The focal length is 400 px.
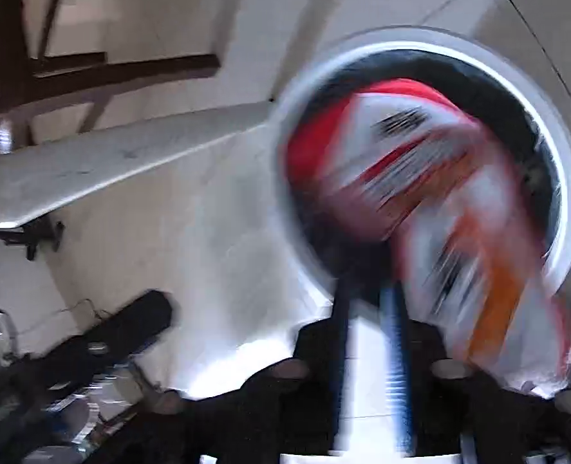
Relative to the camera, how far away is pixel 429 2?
0.422m

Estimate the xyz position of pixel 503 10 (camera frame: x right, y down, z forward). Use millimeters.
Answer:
(252, -266, 367)

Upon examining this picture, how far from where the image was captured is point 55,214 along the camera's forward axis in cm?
177.2

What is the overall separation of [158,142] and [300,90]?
0.254m

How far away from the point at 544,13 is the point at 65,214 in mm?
1862

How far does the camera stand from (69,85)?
1.621 ft

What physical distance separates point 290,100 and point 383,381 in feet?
2.017

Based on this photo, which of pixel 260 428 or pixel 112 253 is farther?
pixel 112 253

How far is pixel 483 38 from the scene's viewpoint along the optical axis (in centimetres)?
39.9

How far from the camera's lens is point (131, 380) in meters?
1.827

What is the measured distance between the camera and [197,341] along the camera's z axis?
1.162 m

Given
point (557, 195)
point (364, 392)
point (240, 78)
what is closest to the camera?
point (557, 195)

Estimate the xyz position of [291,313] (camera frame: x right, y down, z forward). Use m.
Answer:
(0.009, 0.170, 0.817)

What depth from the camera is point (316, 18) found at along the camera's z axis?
0.536m

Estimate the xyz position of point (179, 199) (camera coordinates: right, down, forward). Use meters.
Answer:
(-0.257, -0.073, 0.929)

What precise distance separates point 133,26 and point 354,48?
0.835m

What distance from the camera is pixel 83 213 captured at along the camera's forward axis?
1.451 metres

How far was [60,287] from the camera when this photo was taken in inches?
78.55

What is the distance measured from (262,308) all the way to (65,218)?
1284 millimetres

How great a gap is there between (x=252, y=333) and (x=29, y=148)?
0.698m

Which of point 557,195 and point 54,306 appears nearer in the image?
point 557,195

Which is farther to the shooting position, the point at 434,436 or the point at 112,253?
the point at 112,253

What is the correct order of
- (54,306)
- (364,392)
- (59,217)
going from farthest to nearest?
(54,306) > (59,217) > (364,392)
